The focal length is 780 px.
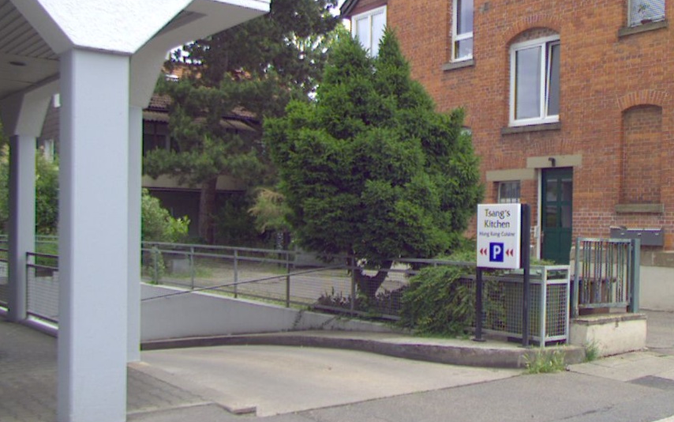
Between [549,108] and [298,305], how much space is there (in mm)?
7074

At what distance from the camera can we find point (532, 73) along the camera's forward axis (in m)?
18.5

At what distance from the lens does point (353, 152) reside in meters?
11.3

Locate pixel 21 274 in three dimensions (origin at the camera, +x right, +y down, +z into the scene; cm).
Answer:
(-894, 175, 2281)

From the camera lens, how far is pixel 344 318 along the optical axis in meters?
11.7

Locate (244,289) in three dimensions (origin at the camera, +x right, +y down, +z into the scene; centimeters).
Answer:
(-203, 169, 1747)

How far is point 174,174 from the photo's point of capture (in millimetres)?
32894

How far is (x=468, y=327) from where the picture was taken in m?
10.0

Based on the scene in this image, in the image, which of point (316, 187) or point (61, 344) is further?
point (316, 187)

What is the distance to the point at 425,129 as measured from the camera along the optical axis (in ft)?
38.0

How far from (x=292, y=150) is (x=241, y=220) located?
1966 cm

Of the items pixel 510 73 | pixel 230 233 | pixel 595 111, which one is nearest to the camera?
pixel 595 111

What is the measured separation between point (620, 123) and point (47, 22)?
478 inches

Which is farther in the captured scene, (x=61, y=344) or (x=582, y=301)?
(x=582, y=301)

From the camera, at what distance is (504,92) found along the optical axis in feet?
57.2

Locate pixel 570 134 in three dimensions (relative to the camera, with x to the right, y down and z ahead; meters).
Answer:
(4.83, -1.51, 15.99)

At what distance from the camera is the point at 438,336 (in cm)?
976

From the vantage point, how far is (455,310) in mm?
9931

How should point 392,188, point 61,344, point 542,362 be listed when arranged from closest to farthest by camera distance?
point 61,344 → point 542,362 → point 392,188

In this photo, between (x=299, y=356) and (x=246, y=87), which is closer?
(x=299, y=356)

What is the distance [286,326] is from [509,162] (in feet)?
22.5

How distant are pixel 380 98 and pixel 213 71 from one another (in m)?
20.2

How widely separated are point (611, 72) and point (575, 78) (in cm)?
81
